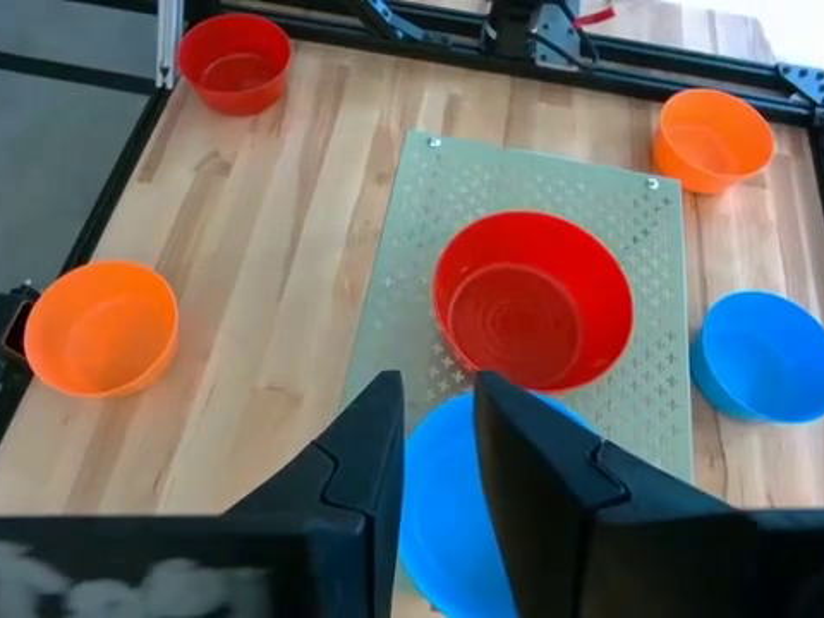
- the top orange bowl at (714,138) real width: 0.11m.
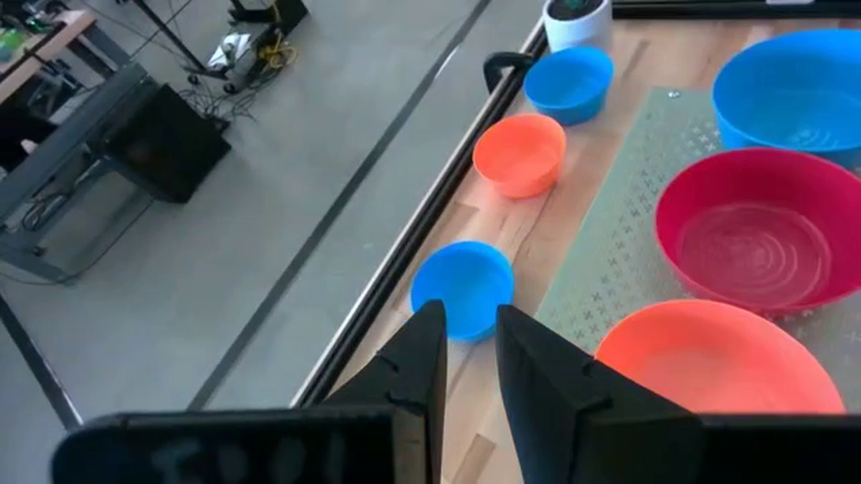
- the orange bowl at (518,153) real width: 0.12m.
